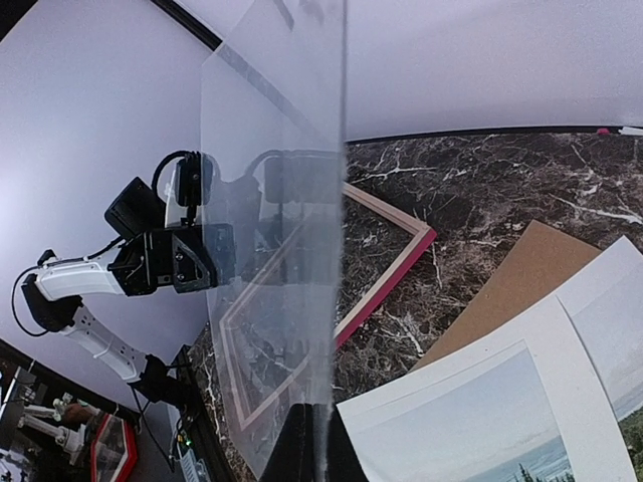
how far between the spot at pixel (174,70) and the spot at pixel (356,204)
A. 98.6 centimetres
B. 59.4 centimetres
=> B.
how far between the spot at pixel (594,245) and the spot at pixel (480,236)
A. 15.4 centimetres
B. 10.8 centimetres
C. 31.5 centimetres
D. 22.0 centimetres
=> A.
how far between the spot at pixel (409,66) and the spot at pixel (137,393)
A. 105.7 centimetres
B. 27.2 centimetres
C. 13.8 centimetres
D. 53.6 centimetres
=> A.
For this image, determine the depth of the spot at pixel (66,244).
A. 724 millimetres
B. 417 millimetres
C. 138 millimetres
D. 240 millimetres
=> A.
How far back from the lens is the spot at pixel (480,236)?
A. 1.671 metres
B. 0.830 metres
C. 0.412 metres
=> C.
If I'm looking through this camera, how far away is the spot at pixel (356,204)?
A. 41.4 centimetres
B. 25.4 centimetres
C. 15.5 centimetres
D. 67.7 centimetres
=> D.
